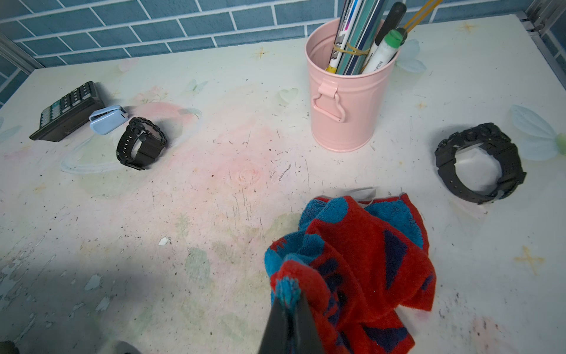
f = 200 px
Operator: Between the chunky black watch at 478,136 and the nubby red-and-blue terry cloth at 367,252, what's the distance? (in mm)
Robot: That's roughly 176mm.
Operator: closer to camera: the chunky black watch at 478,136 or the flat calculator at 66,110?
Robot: Closer: the chunky black watch
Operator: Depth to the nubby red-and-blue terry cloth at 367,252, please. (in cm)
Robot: 18.9cm or so.
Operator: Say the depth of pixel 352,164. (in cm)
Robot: The camera is 28.1cm from pixel 352,164.
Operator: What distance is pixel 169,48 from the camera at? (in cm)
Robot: About 50.9cm.
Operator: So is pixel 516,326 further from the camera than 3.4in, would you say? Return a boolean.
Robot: true
